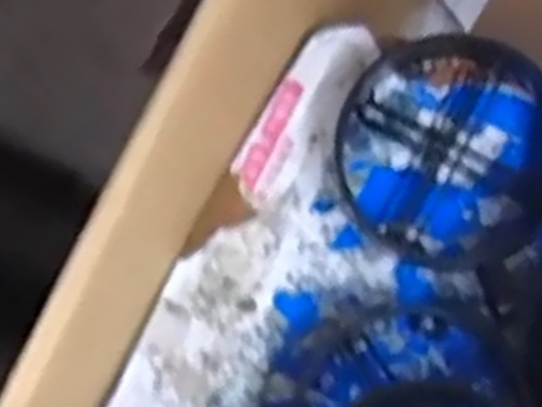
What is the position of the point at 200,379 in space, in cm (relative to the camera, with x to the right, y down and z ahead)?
(-3.0, 7.6, 44.9)

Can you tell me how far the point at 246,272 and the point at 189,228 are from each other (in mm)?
32

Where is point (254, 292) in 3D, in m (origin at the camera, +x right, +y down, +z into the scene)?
(-0.007, 0.039, 0.454)

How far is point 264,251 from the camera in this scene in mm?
460

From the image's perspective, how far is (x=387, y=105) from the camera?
461mm

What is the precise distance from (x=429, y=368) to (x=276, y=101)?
0.449 ft

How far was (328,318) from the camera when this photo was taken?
0.445 meters

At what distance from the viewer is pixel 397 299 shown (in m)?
0.443

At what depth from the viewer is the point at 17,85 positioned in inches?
35.77

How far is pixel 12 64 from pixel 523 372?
61.1 centimetres

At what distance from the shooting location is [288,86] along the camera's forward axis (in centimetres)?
47.0

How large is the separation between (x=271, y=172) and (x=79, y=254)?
10.6 cm

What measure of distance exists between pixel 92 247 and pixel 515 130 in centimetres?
19.0

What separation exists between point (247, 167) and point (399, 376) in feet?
0.376

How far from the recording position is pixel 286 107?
1.539ft

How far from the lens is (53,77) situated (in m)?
0.922

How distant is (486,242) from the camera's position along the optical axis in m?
0.443

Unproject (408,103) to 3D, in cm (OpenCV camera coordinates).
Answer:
(6.2, -4.5, 46.1)
